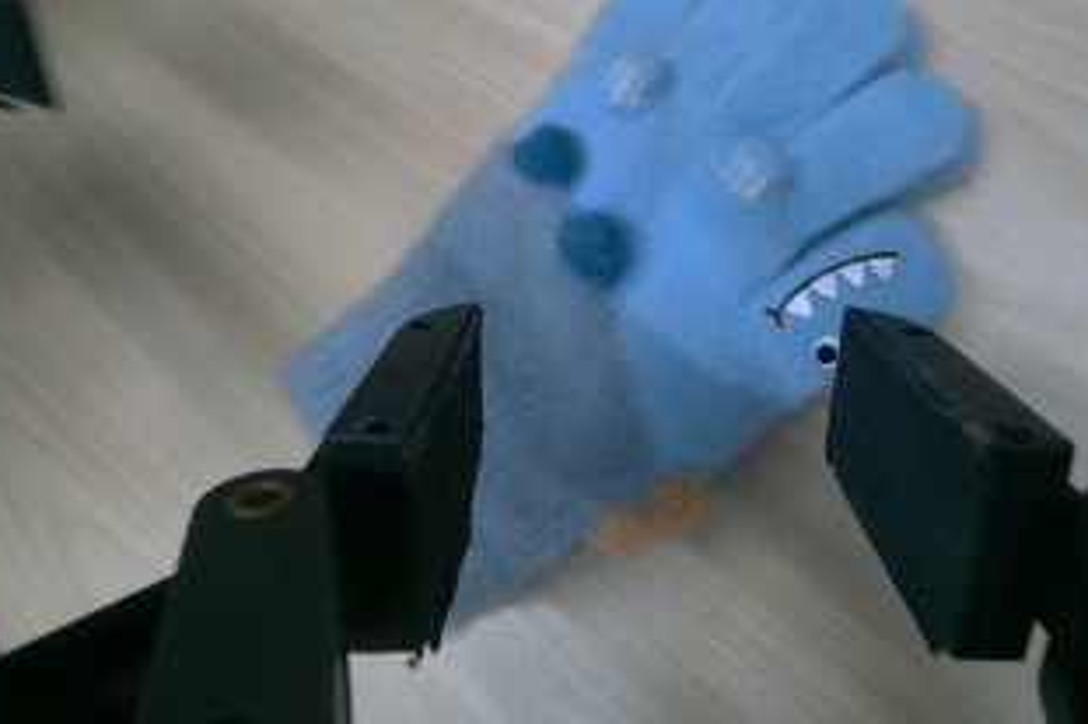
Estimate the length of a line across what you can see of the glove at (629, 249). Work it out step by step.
Real size ~ 7.3 cm
Opposite edges: (526, 116), (766, 426)
Apparent size = sqrt((766 - 526)**2 + (426 - 116)**2) = 392 px
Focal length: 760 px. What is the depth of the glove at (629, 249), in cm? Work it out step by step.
Distance = focal length * real size / apparent size = 760 * 7.3 / 392 = 14.2 cm
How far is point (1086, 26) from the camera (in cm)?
14.4
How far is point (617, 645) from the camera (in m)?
0.138
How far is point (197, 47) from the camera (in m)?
0.208
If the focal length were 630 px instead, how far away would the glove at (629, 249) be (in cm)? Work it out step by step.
Distance = focal length * real size / apparent size = 630 * 7.3 / 392 = 11.7 cm
